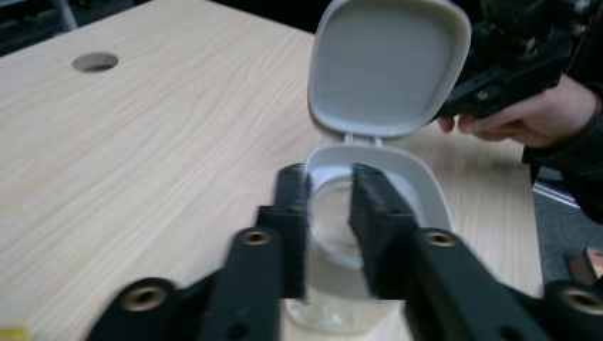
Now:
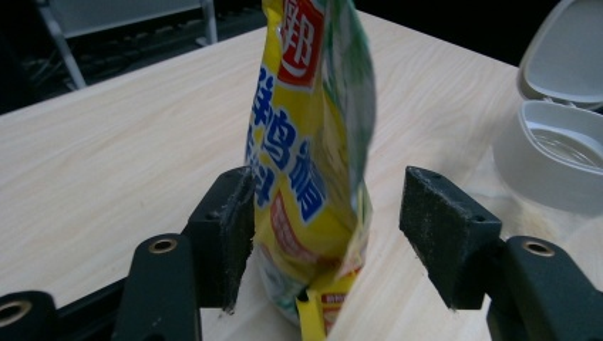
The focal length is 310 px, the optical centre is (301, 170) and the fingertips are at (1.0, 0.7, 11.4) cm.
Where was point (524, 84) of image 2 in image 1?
[315, 119]
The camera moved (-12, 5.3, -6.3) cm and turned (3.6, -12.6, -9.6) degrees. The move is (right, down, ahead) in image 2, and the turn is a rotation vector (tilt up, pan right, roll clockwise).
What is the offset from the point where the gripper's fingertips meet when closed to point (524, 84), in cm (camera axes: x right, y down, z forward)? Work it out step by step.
Same point in image 1: (315, 119)
Lens distortion: small
Without the rotation = (315, 119) rotated by (-3.6, 12.6, 9.6) degrees = (392, 146)
Disparity in x = 392 − 524 = -132 px
Pixels from centre = 392 − 301 = 91 px
Depth = (focal length × move right − pixels from centre × move ahead) / disparity = (310 × (-12) − 91 × (-6.3)) / (-132) = (-3720 − (-573.3)) / (-132) = -3146.7 / (-132) = 23.8 cm
Right of the camera ≈ 17.3 cm
Down from the camera ≈ -6.7 cm
From the fingertips = (right, down, depth) − fingertips = (17.3, -6.7, 23.8) − (1.0, 0.7, 11.4) = (16.3, -7.4, 12.4) cm
Between the fingers? no
